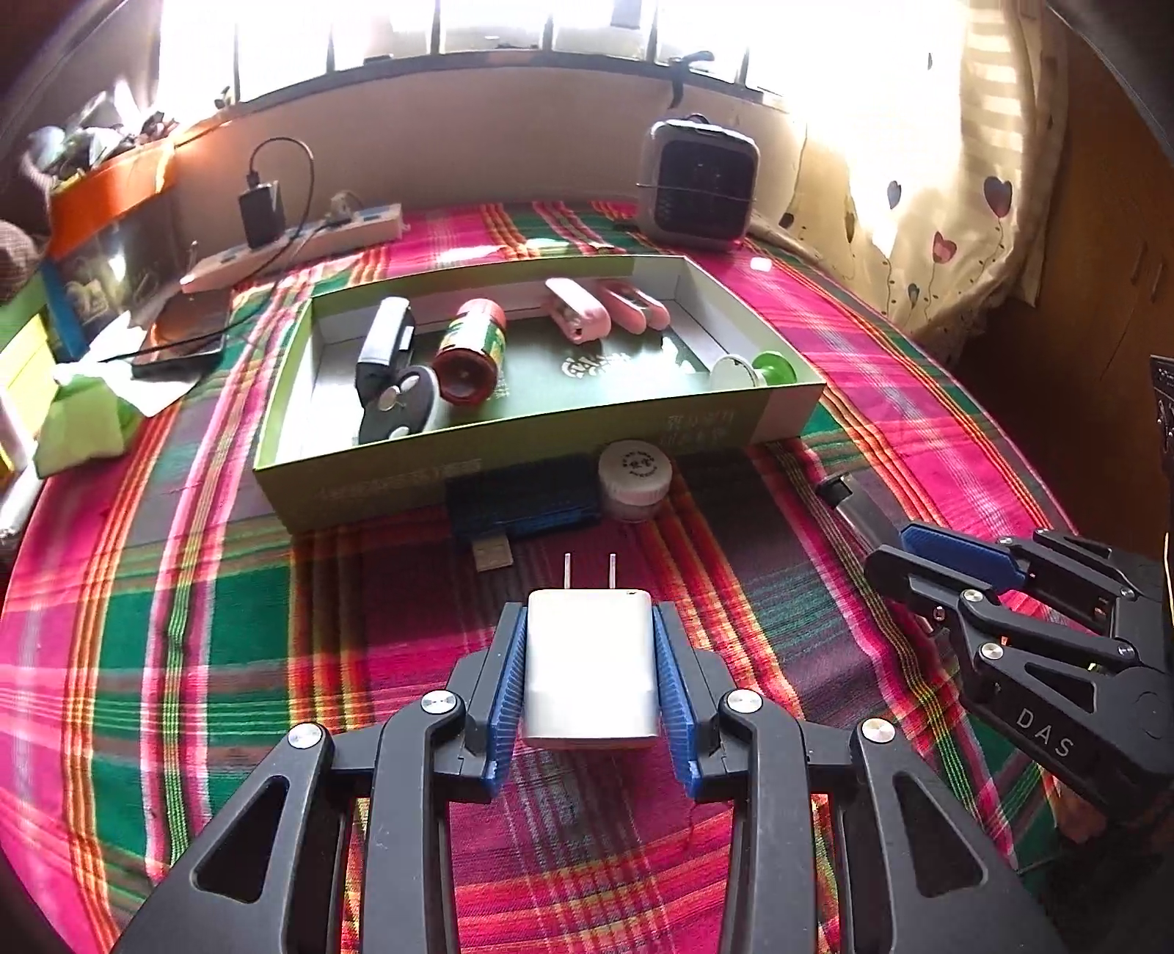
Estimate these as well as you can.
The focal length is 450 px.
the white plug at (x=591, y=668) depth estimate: 10.0 centimeters.
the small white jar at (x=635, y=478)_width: 2.6 centimeters.
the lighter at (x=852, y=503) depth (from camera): 16.0 centimeters.
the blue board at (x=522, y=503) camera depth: 15.3 centimeters.
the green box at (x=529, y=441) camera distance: 15.5 centimeters.
